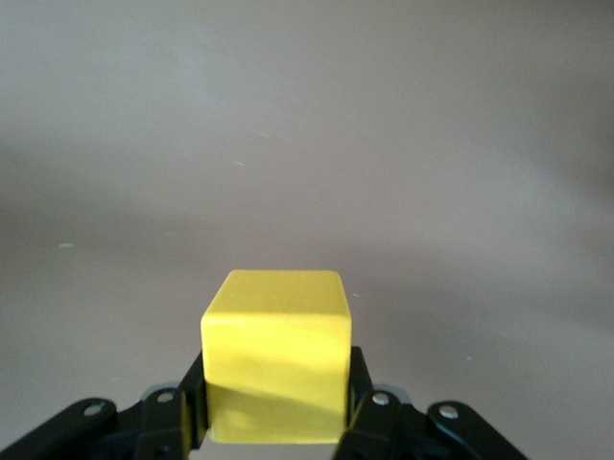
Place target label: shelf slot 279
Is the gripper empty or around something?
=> Around something
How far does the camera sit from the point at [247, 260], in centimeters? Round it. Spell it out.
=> thirty-five centimetres
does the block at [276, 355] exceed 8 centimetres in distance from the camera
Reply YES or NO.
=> YES
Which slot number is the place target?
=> 279
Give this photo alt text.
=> Yellow block between black gripper fingers
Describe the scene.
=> A yellow block with smooth faces sits at the bottom centre, between two black gripper fingers with visible screws. Behind it is a plain grey surface with soft shadows and a few small pale specks.
